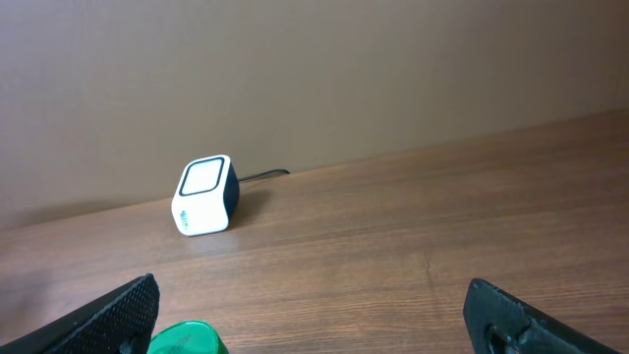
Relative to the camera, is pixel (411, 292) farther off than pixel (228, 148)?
No

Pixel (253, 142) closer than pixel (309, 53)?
No

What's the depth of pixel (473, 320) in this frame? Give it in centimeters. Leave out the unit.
9.0

